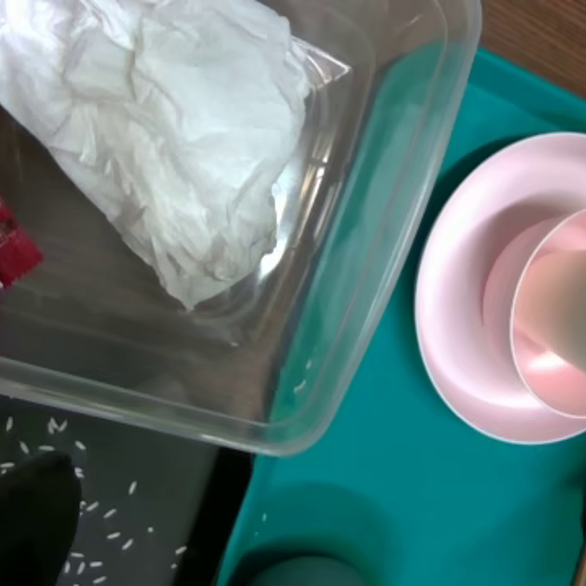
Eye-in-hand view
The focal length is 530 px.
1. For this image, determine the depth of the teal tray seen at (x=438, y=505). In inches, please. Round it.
Roughly 13 inches from the viewpoint.
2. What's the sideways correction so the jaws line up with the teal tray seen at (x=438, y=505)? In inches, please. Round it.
3 inches right to line up with the teal tray seen at (x=438, y=505).
